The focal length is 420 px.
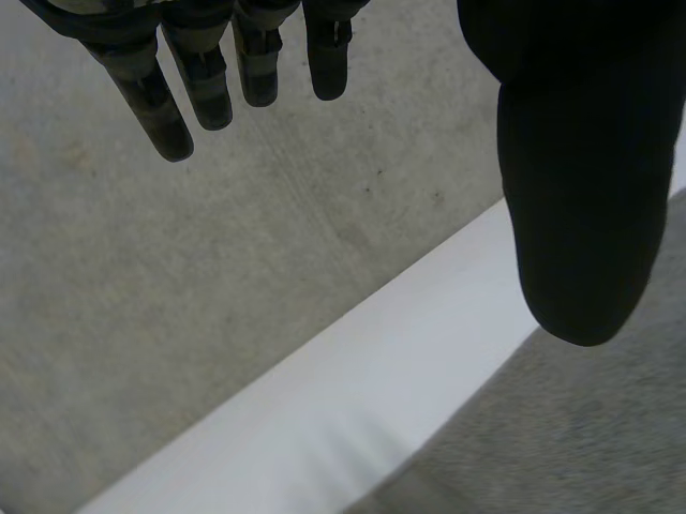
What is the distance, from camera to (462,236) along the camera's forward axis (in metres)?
0.740

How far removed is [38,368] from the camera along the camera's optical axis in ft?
1.805

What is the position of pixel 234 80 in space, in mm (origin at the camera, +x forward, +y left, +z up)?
(636, 167, 274)

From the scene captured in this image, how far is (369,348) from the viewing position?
0.561 meters

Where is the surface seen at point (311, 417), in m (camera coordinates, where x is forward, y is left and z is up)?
(0.499, 0.039, -0.186)

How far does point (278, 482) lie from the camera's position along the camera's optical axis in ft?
1.406

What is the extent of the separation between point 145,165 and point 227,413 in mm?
373

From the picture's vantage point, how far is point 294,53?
2.204 ft

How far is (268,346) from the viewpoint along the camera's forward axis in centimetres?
65.6

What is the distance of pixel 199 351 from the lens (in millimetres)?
620

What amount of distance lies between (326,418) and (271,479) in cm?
8.6

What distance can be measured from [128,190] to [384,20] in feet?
1.674

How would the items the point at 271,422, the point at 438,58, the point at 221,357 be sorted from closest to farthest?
1. the point at 271,422
2. the point at 221,357
3. the point at 438,58

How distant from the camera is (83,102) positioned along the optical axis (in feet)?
1.865

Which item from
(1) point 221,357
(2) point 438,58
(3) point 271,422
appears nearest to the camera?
(3) point 271,422

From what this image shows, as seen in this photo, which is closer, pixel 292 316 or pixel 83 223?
pixel 83 223

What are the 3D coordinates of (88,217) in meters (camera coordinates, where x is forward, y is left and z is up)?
(0.570, 0.349, 0.058)

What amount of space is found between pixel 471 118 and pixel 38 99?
688mm

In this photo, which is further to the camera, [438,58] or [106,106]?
[438,58]

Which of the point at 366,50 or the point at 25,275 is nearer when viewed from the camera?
the point at 25,275

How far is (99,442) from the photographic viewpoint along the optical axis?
1.883 ft

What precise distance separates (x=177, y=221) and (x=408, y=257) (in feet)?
1.259

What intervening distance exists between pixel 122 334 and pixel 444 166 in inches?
23.41
